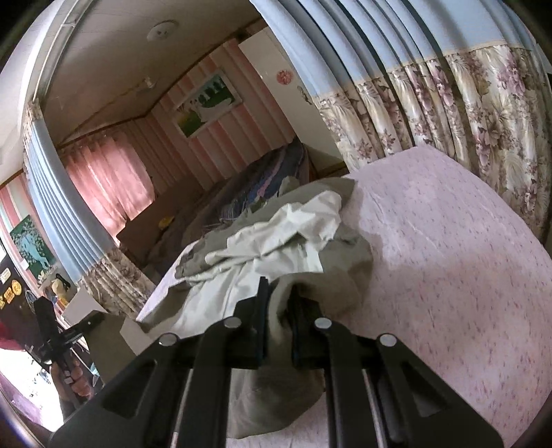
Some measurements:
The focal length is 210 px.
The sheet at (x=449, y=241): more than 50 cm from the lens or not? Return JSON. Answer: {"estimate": false}
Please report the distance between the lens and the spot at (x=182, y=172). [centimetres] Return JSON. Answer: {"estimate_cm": 368.5}
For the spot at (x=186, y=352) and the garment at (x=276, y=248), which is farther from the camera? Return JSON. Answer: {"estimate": "garment at (x=276, y=248)"}
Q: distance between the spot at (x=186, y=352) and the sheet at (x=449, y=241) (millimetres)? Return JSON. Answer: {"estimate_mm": 313}
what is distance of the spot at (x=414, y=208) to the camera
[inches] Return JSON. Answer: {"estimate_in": 12.4}
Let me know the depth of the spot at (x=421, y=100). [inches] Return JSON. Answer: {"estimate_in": 16.2}
